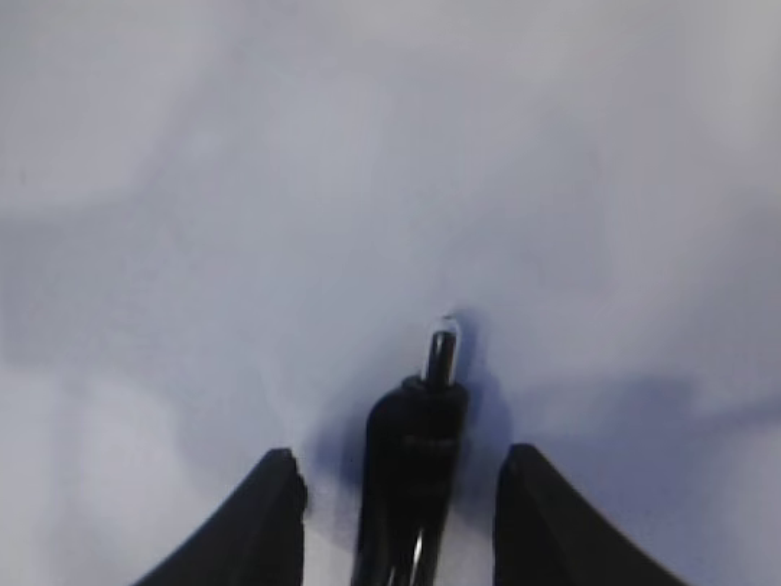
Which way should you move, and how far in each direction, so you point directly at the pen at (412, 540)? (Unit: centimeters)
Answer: Right 0.3 cm, down 0.8 cm.
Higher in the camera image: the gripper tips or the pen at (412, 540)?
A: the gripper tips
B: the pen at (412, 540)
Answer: A
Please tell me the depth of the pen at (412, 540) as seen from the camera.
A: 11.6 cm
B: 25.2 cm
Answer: A
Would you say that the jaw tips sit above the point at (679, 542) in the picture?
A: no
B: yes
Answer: B
